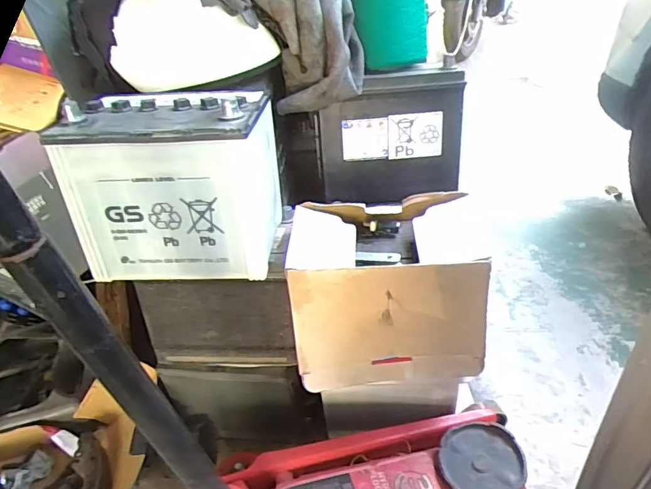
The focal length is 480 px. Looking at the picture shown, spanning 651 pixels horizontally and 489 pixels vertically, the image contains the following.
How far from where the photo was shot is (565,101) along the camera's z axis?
83.35 inches

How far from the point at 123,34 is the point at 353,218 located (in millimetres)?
381

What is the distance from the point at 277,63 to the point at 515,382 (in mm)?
713

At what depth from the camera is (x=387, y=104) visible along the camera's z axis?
73.1 centimetres

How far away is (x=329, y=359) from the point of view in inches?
23.57

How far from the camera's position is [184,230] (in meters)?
0.568

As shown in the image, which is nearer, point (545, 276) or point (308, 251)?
point (308, 251)

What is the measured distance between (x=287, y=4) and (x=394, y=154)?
268 millimetres

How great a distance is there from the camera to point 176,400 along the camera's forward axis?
2.677ft

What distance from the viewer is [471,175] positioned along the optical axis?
1697 millimetres

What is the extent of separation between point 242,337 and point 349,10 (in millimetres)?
491

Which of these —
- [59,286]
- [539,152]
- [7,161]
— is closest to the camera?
[59,286]

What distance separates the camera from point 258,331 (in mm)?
687

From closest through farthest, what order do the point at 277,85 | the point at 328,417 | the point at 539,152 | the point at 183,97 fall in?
the point at 183,97 → the point at 277,85 → the point at 328,417 → the point at 539,152

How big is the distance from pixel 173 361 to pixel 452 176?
519 mm

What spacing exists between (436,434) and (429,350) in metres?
0.207

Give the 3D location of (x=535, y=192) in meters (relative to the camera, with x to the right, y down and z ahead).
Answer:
(0.666, -0.164, 1.529)

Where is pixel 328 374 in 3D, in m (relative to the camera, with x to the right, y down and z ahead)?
(0.003, 0.162, 0.601)

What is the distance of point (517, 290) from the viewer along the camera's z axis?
1.116 metres

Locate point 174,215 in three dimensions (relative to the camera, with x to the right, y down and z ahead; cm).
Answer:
(-17.6, -3.4, 56.2)

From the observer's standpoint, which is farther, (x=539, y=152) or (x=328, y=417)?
(x=539, y=152)

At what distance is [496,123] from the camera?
2.008 metres

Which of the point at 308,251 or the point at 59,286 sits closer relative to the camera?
the point at 59,286
